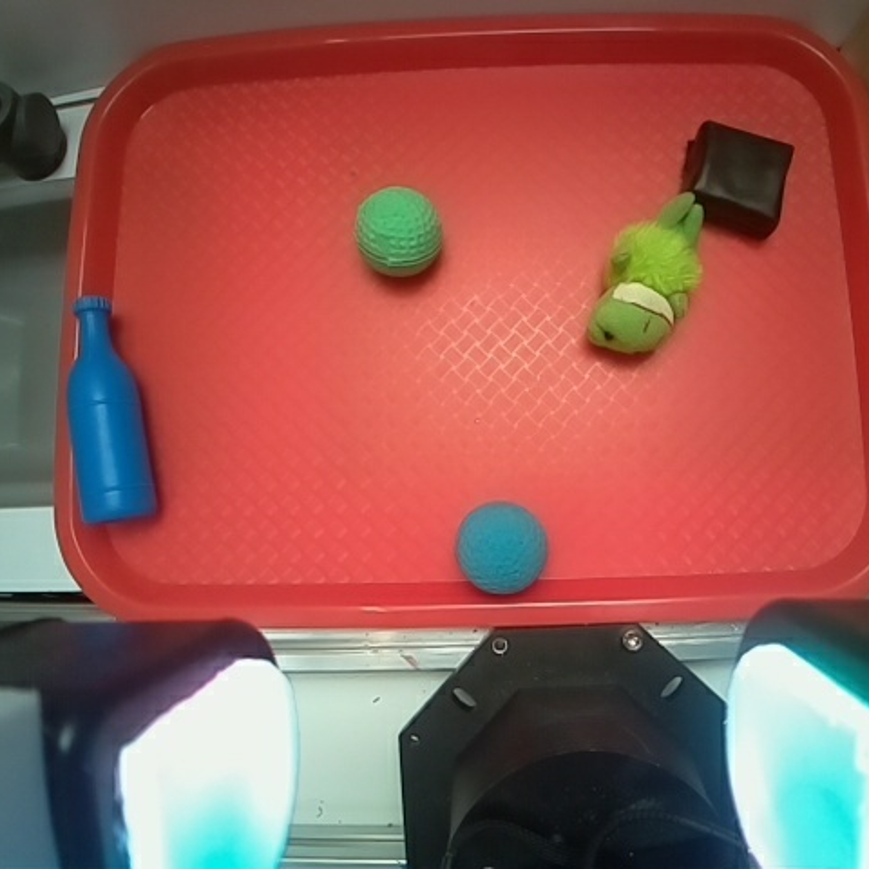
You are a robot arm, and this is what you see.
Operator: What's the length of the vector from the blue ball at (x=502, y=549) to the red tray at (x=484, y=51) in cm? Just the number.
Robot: 26.4
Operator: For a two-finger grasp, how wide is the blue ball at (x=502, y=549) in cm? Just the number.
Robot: 4.0
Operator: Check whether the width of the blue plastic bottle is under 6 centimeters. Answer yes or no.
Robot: Yes
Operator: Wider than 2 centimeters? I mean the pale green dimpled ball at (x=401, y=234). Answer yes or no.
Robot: Yes
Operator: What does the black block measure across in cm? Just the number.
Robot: 5.2
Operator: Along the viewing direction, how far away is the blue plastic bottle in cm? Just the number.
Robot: 27.8
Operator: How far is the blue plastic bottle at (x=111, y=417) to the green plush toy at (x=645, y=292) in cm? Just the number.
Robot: 25.7
